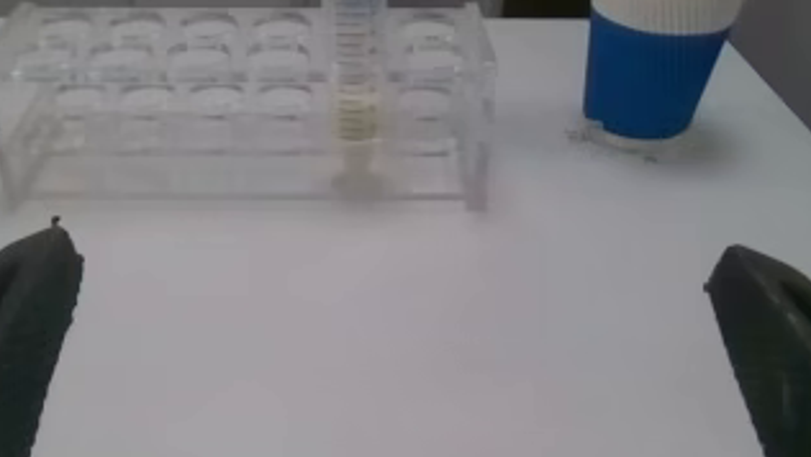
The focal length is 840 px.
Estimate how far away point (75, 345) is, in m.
0.34
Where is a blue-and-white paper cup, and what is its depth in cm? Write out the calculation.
Pixel: (635, 44)
Edge pixels: (591, 39), (721, 48)
Apparent size = √((721 − 591)² + (48 − 39)²) = 130 px
Physical size ≈ 6.4 cm
Distance from the camera = focal length × physical size ÷ apparent size = 840 × 6.4 ÷ 130 = 41.4 cm
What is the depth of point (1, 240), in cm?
39.6
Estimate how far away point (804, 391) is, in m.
0.10
